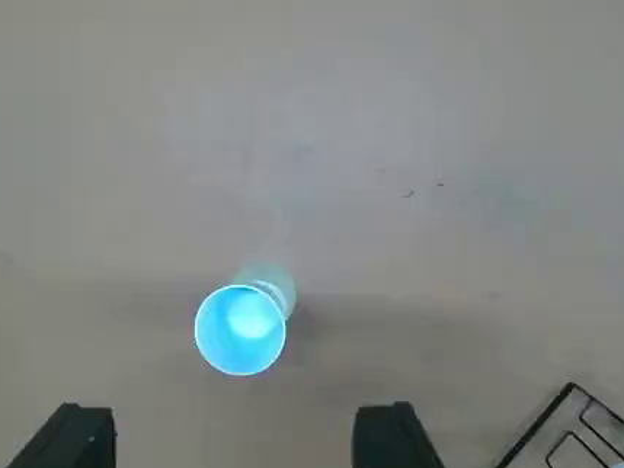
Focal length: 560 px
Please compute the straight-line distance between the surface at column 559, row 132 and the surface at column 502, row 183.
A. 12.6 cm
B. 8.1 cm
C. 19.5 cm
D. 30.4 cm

B

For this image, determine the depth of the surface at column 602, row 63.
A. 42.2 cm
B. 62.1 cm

B

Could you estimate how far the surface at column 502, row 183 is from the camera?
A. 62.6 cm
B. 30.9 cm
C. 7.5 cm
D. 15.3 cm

A

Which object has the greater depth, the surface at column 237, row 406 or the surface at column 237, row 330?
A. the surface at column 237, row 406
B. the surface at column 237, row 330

A

